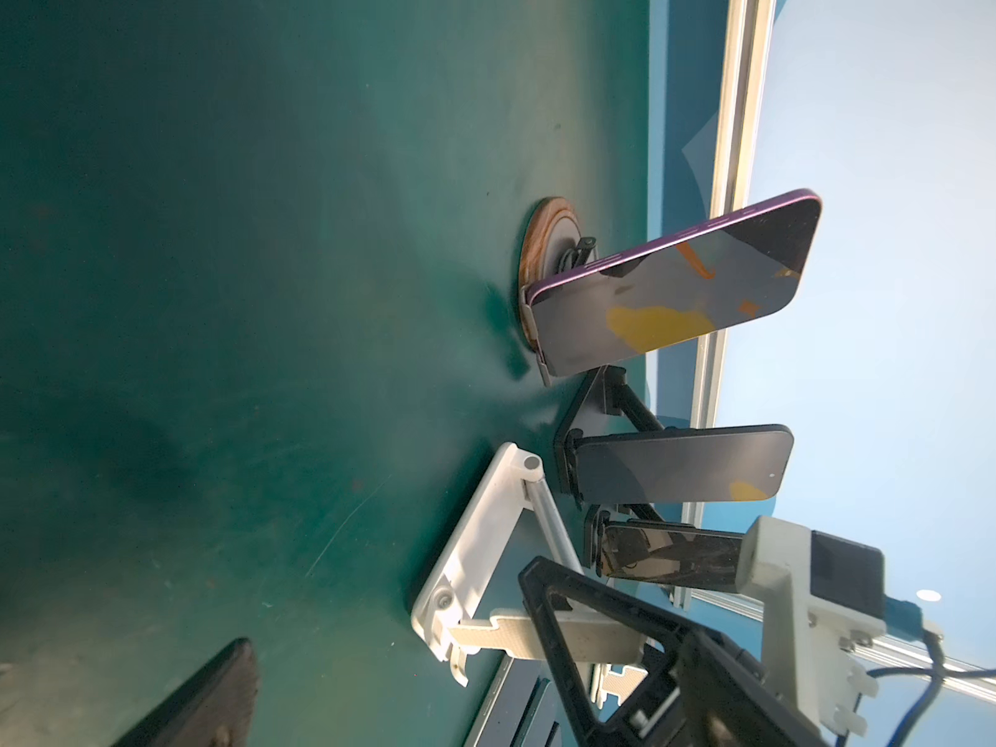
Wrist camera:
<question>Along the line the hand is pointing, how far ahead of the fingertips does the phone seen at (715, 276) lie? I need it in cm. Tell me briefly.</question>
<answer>Looks like 15.1 cm.</answer>
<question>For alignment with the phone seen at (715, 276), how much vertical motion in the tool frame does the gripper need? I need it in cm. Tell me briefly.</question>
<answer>It's 4.4 cm up.</answer>
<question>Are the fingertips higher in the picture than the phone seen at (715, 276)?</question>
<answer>No.</answer>
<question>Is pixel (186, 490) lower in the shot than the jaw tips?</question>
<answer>No.</answer>
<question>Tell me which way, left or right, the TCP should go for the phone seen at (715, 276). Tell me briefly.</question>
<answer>Right, that's it.</answer>
